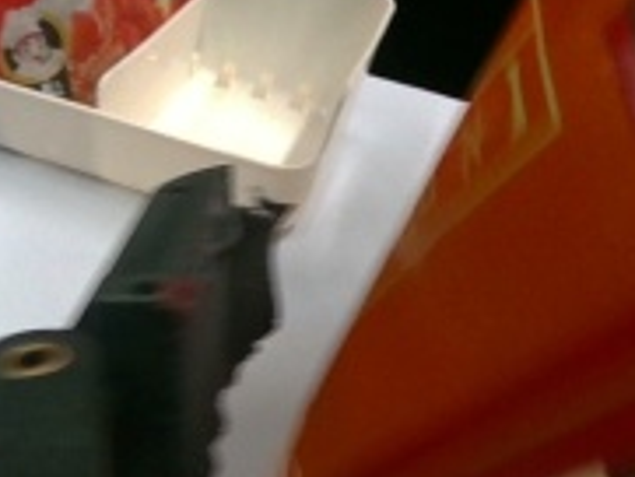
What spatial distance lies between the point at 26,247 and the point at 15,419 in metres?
0.318

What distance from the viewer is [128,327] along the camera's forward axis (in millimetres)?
79

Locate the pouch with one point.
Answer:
(608, 187)

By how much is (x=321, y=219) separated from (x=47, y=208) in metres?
0.141

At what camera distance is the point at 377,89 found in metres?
0.524

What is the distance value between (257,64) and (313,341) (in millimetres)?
203

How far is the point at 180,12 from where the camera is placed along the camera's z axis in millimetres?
429

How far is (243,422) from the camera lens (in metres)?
0.312

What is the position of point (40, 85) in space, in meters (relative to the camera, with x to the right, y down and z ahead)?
(-0.145, -0.080, 0.395)

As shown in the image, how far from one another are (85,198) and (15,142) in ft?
0.163

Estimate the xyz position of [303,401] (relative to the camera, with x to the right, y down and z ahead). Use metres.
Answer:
(-0.006, 0.069, 0.325)

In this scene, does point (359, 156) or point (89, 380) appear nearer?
point (89, 380)

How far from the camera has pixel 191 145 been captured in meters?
0.361

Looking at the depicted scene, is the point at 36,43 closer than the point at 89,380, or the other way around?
the point at 89,380

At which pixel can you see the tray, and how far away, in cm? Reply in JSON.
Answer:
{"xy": [331, 5], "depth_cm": 43.7}

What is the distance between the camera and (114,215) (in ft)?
1.273

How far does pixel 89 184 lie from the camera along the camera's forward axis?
401 millimetres

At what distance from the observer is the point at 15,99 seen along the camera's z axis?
373 millimetres
